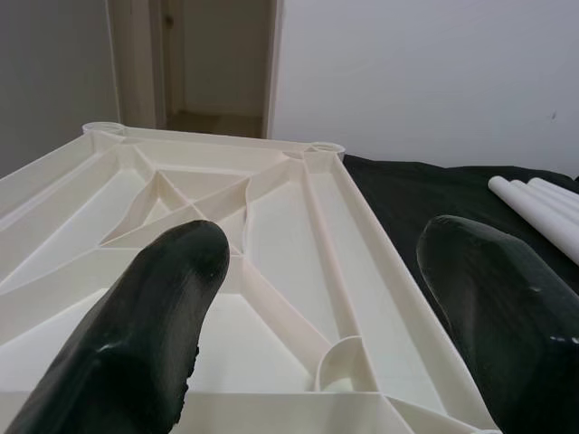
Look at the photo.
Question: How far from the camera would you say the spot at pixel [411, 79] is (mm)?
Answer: 640 millimeters

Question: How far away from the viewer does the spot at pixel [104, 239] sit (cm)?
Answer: 26.3 centimeters

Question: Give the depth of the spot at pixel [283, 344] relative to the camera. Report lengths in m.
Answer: 0.212 meters

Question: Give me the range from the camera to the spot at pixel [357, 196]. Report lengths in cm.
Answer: 40.3 centimeters

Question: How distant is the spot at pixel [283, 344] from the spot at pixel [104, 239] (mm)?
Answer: 153 millimeters

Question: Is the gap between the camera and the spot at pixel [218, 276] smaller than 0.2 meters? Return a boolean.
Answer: true

